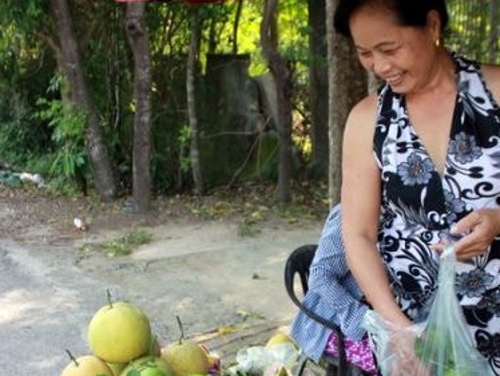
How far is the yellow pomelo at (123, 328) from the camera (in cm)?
210.7
